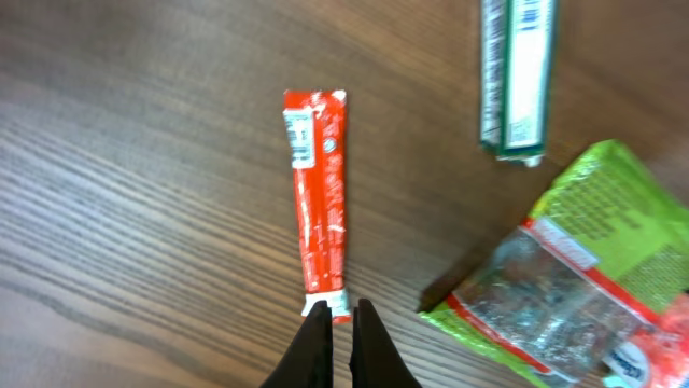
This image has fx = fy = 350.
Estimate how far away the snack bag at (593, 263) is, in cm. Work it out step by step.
Actual size ≈ 15.4 cm
Edge pixels: (496, 360), (664, 193)
Size in the image = √((664 − 496)² + (360 − 193)²) = 237 px
Distance from the camera = focal length × actual size / size in the image = 350 × 15.4 / 237 = 22.7 cm
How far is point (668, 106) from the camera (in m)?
0.219
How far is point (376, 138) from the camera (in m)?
0.211
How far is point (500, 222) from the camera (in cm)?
23.6
